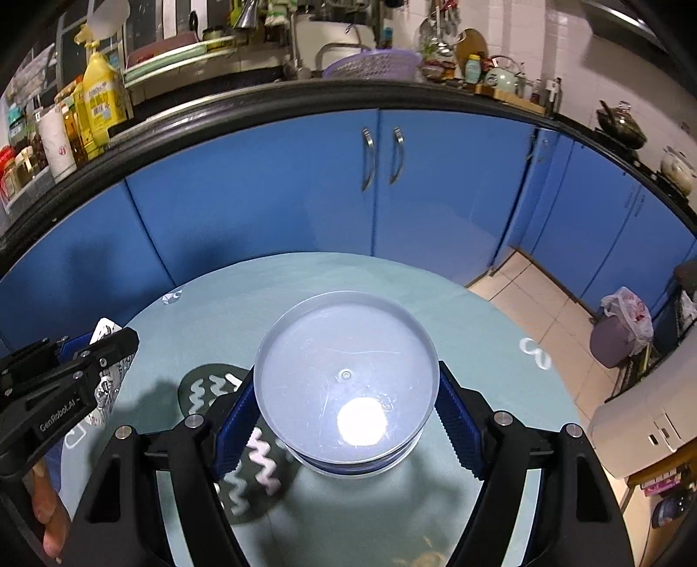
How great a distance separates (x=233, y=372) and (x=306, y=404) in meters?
0.16

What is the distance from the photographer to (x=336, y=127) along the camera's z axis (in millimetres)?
332

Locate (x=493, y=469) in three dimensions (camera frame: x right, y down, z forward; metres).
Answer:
(0.037, 0.044, 0.051)

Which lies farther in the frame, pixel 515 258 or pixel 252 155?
pixel 515 258

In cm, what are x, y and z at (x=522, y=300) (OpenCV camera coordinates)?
(81.6, 2.1, 106.3)

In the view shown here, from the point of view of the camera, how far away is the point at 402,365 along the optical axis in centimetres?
9.7

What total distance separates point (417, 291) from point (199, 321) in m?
0.24

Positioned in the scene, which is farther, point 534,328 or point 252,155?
point 534,328

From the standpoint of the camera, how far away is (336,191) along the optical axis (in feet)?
1.34

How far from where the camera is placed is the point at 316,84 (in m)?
0.30

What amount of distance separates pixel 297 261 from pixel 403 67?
0.54 m

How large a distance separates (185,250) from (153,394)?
0.667ft

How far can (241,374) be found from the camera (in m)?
0.22

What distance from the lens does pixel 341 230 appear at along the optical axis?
1.547 ft

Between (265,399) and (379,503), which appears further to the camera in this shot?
(379,503)

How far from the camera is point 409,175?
1.557 ft

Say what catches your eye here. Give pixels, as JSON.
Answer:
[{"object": "lined trash bin", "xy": [620, 335]}]

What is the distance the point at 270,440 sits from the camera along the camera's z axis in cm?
18.1
